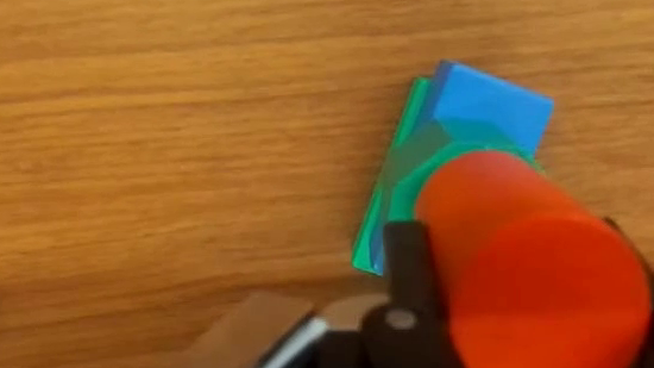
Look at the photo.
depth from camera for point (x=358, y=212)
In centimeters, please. 27.0
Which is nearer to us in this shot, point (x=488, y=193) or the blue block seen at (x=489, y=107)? point (x=488, y=193)
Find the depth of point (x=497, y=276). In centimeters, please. 13.2
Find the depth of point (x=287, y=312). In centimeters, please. 12.5
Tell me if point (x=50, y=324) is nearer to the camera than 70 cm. yes
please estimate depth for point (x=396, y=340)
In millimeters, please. 121
